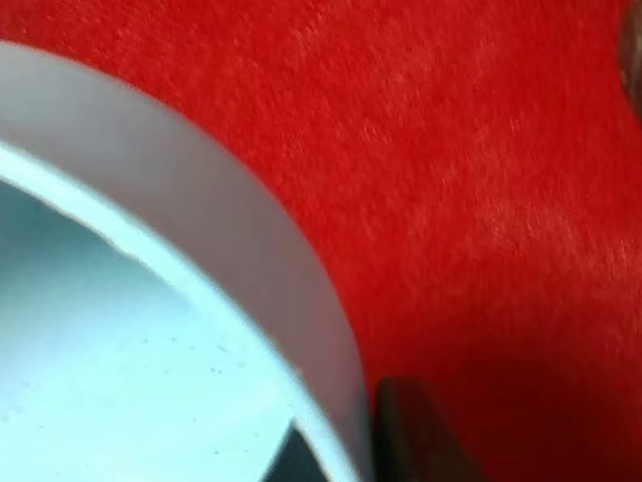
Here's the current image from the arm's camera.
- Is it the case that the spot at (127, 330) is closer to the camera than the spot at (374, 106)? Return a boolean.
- True
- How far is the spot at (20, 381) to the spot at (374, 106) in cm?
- Around 17.5 cm.
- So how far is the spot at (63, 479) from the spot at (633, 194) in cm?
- Around 20.0 cm.
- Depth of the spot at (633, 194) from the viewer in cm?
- Around 28.2 cm.
